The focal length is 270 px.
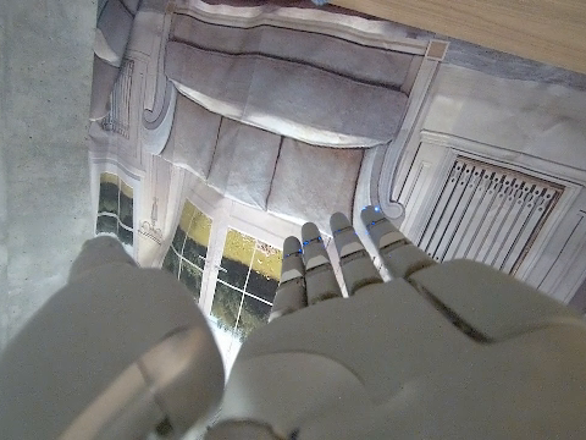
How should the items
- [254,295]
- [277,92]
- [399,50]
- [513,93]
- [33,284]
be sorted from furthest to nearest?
[33,284] → [254,295] → [277,92] → [399,50] → [513,93]

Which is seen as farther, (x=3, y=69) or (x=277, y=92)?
(x=3, y=69)

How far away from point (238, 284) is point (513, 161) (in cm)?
53.5

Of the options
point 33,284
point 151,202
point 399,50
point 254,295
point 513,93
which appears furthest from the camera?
point 33,284

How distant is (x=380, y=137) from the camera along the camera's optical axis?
0.47 metres

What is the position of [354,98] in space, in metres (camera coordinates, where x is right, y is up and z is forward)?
(0.105, 0.193, 0.481)

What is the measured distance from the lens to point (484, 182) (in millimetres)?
417

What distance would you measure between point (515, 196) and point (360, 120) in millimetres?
250

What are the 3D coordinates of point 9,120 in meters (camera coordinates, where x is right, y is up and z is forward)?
(-0.717, 0.230, 0.665)

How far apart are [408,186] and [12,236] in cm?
108.8

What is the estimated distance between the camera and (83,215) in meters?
0.92

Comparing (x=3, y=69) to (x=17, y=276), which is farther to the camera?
(x=17, y=276)

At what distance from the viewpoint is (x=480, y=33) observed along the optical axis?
364mm

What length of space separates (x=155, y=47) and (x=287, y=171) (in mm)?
433

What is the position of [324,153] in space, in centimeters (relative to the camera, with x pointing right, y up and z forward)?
(5.7, 11.4, 51.5)

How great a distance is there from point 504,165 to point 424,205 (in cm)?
11.4

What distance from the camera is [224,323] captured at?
656 millimetres

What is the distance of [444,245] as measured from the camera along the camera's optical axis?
1.458 ft

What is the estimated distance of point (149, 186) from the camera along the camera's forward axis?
2.474 feet

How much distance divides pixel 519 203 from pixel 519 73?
162 millimetres

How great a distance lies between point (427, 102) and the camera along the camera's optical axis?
1.428ft

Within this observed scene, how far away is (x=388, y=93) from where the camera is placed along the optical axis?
17.98 inches

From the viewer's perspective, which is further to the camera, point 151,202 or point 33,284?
point 33,284
